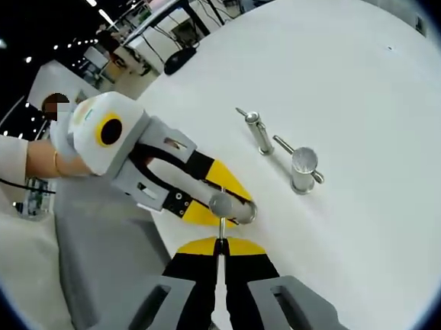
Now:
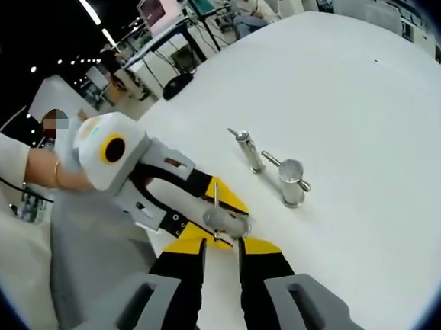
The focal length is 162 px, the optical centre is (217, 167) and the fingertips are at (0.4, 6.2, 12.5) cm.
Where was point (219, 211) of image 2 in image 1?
[225, 196]
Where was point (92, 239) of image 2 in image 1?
[97, 225]
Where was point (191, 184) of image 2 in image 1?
[192, 167]
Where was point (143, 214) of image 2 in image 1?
[145, 195]
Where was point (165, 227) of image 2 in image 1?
[168, 207]
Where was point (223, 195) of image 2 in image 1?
[226, 182]
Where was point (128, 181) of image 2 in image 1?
[128, 160]
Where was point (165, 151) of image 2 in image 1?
[165, 130]
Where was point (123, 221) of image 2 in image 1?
[126, 202]
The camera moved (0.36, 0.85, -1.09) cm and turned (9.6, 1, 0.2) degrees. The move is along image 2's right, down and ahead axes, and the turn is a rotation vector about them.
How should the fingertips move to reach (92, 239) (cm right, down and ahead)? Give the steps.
Match in image 1: (97, 225)
Lens distortion: too large to triangulate
Estimated depth ≈ 17.5 cm
Right of the camera ≈ -19.1 cm
Down from the camera ≈ 11.1 cm
Offset = (right, down, depth) − fingertips = (-19.1, 11.1, 17.5) − (0.4, 6.2, 12.5) = (-19.5, 4.9, 5.0) cm
Between the fingers? no
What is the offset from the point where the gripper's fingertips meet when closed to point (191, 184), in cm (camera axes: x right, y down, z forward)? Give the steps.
Match in image 1: (192, 167)
Lens distortion: small
Without the rotation = (192, 167) rotated by (-9.6, -1, -0.2) degrees = (189, 195)
Shift in y = 195 − 184 = 11 px
Pixels from centre = 195 − 167 = 28 px
Depth = (focal length × move down − pixels from centre × move ahead) ÷ shift = (162 × 0.85 − 28 × (-1.09)) ÷ 11 = (137.7 − (-30.52)) ÷ 11 = 168.22 ÷ 11 = 15.3 cm
Right of the camera = (x − centre x) × depth ÷ focal length = (191 − 217) × 15.3 ÷ 162 = -2.5 cm
Down from the camera = (y − centre y) × depth ÷ focal length = (184 − 167) × 15.3 ÷ 162 = 1.6 cm
Offset = (right, down, depth) − fingertips = (-2.5, 1.6, 15.3) − (0.4, 6.2, 12.5) = (-2.9, -4.6, 2.8) cm
Between the fingers? no
